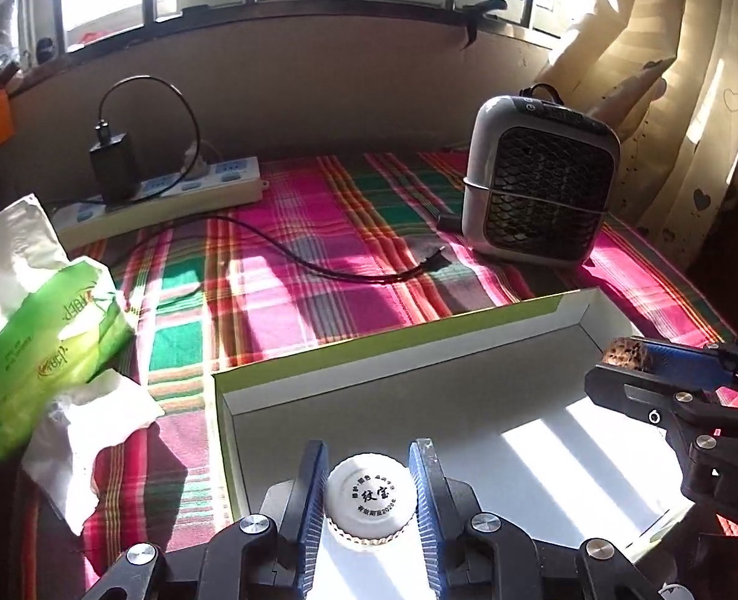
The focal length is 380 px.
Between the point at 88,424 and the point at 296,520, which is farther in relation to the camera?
the point at 88,424

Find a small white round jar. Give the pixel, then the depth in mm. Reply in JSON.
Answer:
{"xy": [369, 499], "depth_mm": 94}

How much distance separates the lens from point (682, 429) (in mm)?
85

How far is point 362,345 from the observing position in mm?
183

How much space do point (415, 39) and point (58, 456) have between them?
0.60m

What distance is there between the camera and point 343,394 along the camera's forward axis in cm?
19.4

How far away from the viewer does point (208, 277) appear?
10.53 inches

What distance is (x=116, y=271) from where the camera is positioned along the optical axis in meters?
0.28

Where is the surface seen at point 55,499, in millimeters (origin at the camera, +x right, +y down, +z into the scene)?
(-163, 94, 124)

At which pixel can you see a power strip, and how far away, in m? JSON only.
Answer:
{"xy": [166, 202], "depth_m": 0.328}

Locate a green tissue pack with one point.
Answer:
(22, 328)

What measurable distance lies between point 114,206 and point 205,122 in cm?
19.6

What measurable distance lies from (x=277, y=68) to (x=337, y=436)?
1.558ft

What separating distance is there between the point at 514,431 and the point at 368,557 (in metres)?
0.10

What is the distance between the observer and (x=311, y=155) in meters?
0.47

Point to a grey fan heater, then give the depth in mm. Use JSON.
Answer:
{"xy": [537, 181], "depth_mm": 249}

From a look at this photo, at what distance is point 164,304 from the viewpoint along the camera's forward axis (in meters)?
0.24

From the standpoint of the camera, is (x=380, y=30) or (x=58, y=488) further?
(x=380, y=30)

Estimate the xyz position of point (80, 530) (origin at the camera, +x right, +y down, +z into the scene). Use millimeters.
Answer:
(-136, 101, 114)

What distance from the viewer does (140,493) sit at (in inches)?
5.59
